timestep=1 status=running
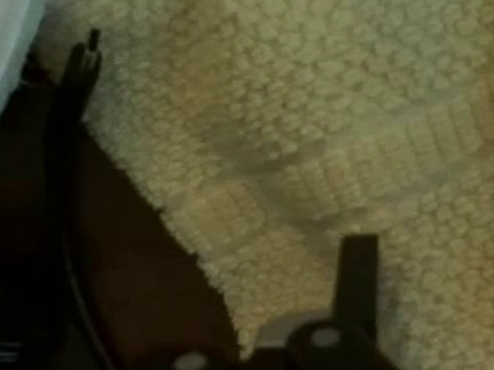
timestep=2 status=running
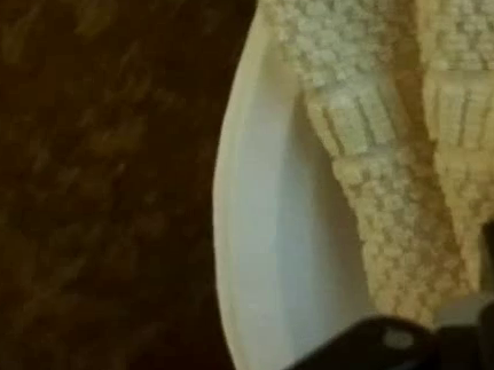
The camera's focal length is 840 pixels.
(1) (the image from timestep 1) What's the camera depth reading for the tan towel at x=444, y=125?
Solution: 16.4 centimeters.
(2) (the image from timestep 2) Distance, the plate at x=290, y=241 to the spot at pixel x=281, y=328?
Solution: 1.9 centimeters.
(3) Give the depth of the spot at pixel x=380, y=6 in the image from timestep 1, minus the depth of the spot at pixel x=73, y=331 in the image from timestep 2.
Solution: -7.7 centimeters.
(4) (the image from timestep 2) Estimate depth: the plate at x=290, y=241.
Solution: 18.3 centimeters.
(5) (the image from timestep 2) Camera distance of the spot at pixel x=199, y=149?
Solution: 21.6 centimeters.
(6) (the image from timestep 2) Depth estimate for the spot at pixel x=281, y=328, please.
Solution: 18.4 centimeters.
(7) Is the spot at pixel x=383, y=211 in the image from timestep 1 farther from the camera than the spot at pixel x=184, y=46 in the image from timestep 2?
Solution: No.
